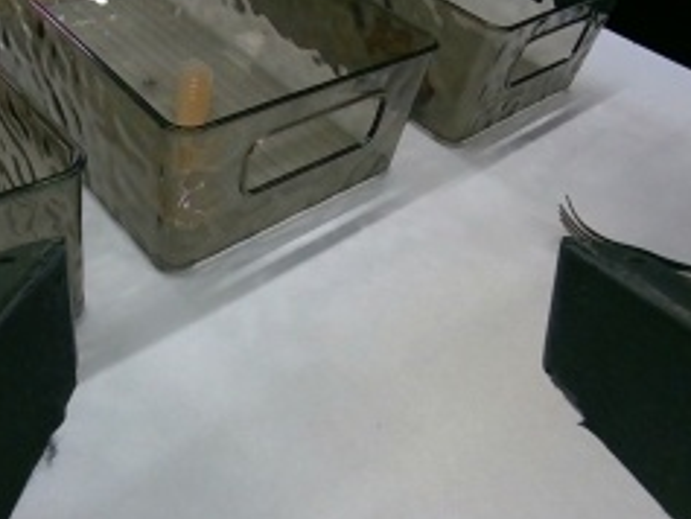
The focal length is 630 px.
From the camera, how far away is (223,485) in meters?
0.208

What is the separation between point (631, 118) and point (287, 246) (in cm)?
29.3

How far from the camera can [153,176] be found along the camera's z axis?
23.0 centimetres

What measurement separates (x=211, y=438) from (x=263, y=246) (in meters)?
0.098

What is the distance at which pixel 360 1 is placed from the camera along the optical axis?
31.9 centimetres

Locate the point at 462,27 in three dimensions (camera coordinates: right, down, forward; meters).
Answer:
(0.061, -0.123, 0.338)

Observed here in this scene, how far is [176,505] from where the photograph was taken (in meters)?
0.199

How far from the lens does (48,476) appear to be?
19.3cm

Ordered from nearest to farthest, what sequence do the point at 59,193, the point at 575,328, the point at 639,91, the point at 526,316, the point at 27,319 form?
the point at 27,319, the point at 575,328, the point at 59,193, the point at 526,316, the point at 639,91

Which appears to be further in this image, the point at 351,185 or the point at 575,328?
the point at 351,185

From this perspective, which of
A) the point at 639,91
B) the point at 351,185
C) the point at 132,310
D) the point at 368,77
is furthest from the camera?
the point at 639,91

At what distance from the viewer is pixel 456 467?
235mm

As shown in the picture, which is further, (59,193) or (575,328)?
(59,193)

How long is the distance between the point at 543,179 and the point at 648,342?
0.312 meters

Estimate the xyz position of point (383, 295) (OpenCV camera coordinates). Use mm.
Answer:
(16, 16, 284)

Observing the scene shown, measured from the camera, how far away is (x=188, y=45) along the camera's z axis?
392mm

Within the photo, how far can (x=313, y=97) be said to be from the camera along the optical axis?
24.8 cm

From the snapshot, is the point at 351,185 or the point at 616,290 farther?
the point at 351,185

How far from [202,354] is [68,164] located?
0.088 m

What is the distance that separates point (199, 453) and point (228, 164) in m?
0.105

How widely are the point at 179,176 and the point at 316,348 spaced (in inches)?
3.45

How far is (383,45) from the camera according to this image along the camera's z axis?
32.0cm

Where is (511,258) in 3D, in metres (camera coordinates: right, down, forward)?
(0.080, -0.001, 0.324)
